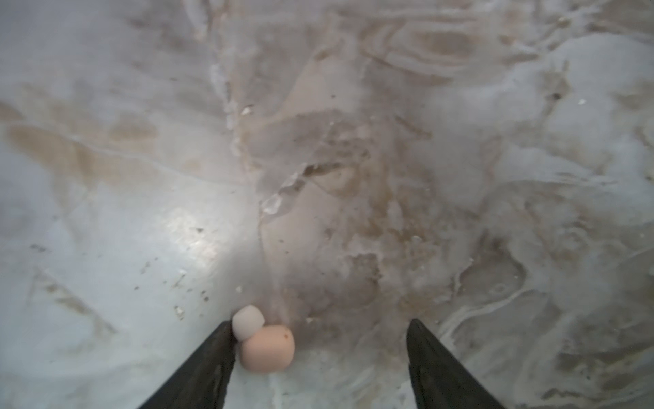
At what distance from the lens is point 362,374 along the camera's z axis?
107mm

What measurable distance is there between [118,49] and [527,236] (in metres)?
0.19

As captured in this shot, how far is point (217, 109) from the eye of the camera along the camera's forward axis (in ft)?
0.29

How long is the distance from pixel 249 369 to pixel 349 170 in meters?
0.09

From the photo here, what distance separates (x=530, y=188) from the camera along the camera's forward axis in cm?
10.9

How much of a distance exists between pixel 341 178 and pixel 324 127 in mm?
21

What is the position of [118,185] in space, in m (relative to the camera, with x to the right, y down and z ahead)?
(-0.078, -0.006, 0.087)

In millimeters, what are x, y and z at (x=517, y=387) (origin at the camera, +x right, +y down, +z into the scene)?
(102, 90, 118)

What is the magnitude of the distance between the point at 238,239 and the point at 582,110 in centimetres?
16.9

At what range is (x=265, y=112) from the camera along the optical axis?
91 millimetres

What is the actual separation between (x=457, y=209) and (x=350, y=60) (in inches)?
3.05

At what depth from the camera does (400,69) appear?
3.79 inches

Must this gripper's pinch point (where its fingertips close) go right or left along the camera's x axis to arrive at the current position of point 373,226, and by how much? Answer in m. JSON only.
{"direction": "right", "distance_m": 0.023}

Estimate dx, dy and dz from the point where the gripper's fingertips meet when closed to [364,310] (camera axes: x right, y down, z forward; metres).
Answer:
(0.020, -0.004, 0.010)

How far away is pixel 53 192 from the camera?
0.277 feet

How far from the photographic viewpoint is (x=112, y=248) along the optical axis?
8.9 cm

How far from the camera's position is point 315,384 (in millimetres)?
104

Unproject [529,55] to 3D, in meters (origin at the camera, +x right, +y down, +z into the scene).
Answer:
(0.094, -0.062, 0.103)

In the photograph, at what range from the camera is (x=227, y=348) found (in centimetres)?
8.6

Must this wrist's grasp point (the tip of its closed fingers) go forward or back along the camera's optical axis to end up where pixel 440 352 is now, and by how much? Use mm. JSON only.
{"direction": "back", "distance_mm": 20}

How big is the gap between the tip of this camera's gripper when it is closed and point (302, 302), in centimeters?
1.3

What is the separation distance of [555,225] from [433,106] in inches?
3.32
